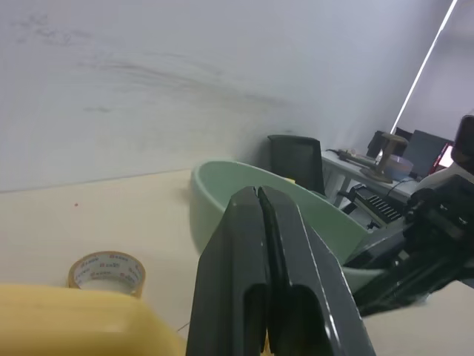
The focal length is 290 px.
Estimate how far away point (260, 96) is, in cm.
86.6
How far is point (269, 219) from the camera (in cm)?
7.2
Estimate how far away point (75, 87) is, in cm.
47.6
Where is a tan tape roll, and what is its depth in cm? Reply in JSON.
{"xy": [104, 265], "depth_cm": 34.1}
